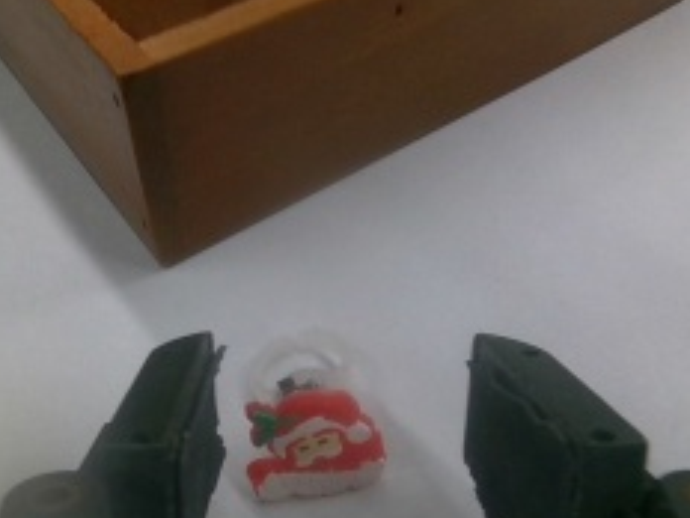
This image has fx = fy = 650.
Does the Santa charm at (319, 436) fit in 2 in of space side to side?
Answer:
yes
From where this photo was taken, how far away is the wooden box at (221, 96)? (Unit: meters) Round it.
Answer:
Close to 0.12 m.
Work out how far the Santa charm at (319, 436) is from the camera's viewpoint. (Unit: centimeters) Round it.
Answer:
Roughly 11 cm from the viewpoint.
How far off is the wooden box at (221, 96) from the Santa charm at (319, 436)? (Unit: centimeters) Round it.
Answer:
Straight line: 6 cm.
